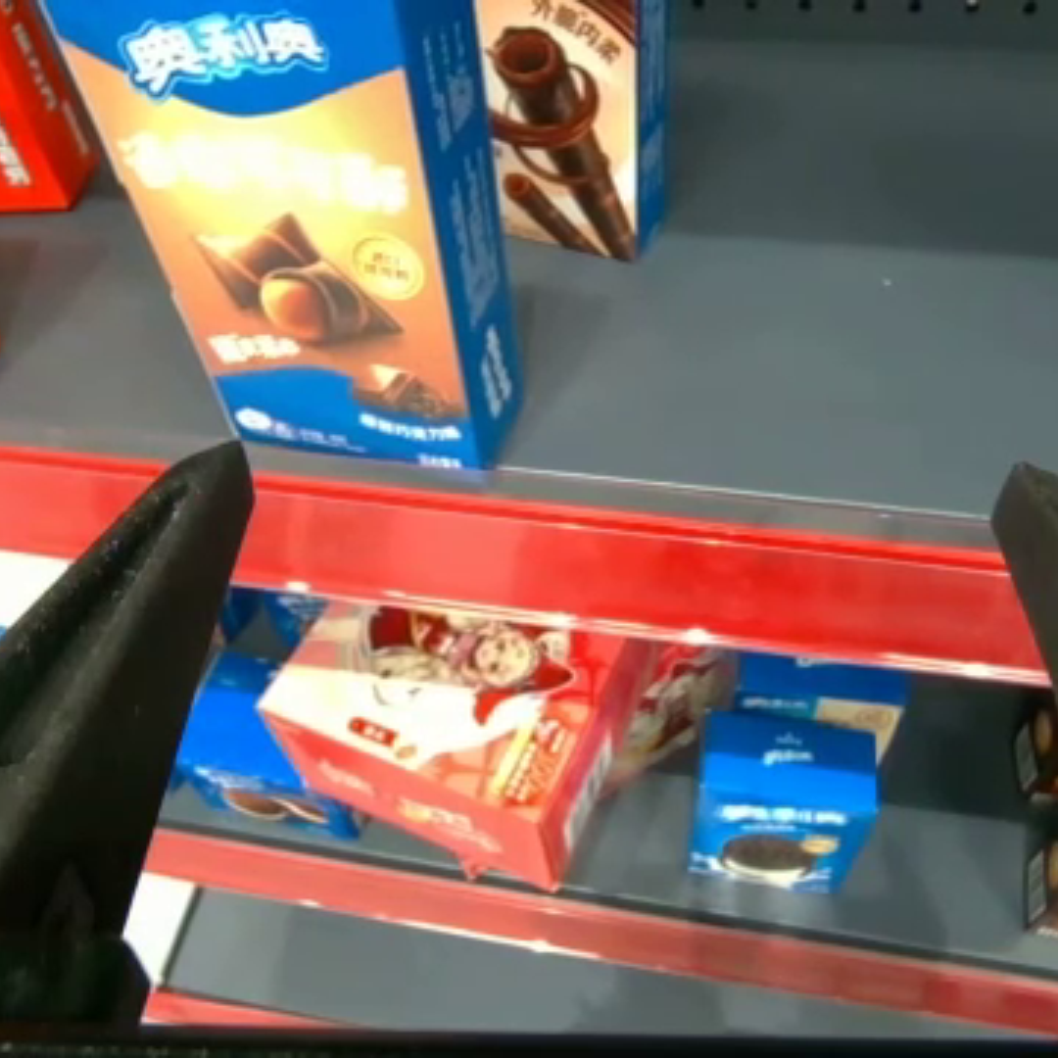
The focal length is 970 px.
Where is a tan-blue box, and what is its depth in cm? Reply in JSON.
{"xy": [327, 218], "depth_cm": 22.4}
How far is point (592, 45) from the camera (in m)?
0.289
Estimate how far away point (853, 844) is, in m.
0.538
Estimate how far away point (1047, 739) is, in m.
0.611
